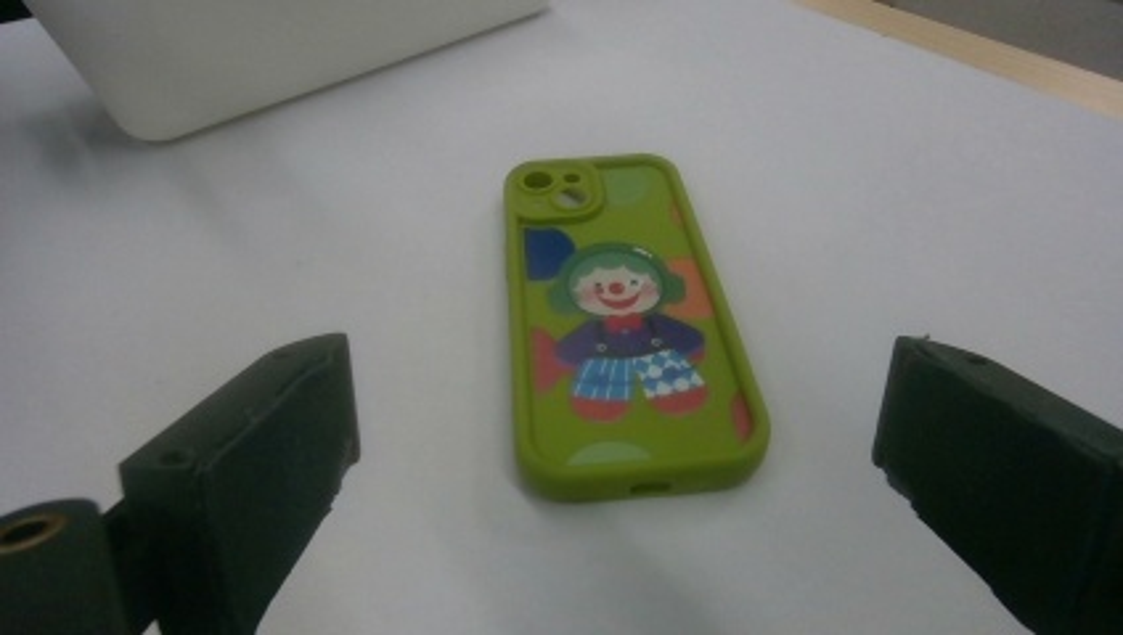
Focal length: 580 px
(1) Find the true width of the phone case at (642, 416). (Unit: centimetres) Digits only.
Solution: 7.2
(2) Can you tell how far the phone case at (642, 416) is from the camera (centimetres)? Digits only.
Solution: 16.9
